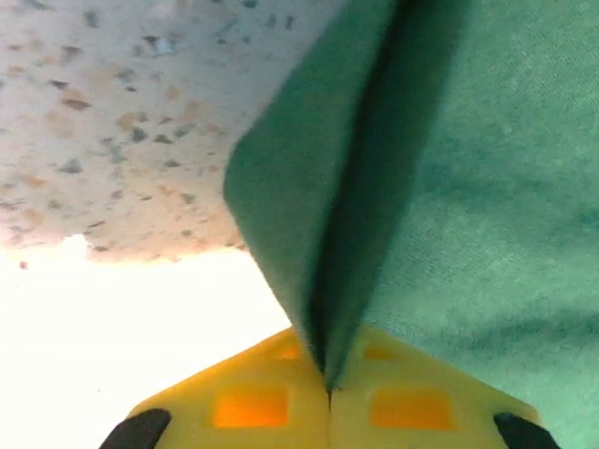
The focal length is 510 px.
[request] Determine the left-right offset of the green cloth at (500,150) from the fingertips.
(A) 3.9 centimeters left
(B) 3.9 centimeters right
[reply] (B) 3.9 centimeters right
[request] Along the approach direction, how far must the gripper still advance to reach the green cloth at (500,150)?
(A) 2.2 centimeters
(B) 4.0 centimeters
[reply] (B) 4.0 centimeters
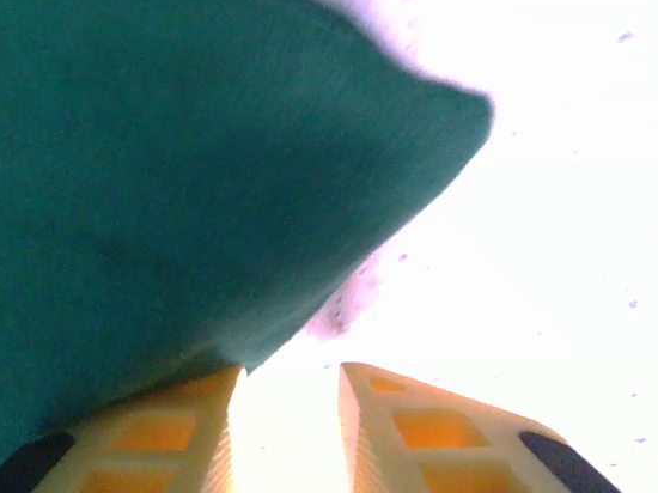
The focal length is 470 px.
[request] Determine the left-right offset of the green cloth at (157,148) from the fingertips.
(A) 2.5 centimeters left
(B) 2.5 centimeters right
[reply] (A) 2.5 centimeters left
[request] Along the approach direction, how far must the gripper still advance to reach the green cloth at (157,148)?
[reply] 1.2 centimeters
